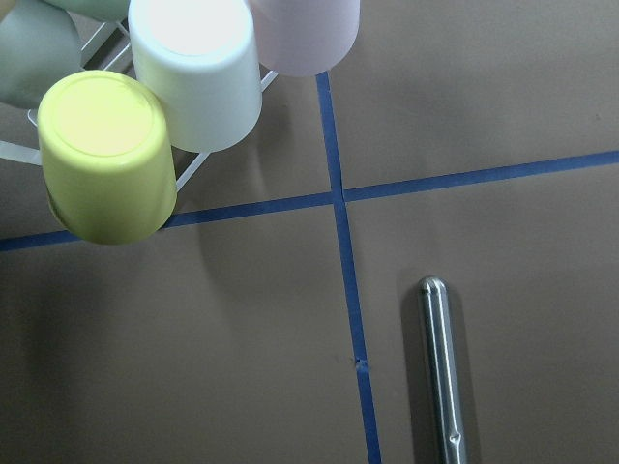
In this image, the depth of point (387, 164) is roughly 35 centimeters.
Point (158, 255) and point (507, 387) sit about 29 centimeters from each other.
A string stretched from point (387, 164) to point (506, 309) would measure 15 centimeters.
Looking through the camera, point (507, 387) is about 35 centimeters away.
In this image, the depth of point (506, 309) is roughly 35 centimeters.
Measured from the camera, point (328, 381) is 36 centimeters away.
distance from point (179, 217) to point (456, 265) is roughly 22 centimeters
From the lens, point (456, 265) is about 35 centimeters away.
